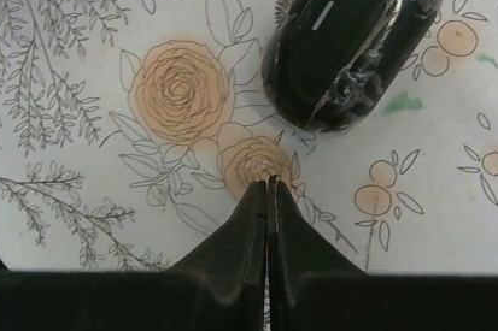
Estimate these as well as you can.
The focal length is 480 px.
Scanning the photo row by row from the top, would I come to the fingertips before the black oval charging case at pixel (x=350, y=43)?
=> no
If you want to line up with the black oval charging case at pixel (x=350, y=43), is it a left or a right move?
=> right
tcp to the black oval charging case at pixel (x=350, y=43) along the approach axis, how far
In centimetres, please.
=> about 2.6 cm
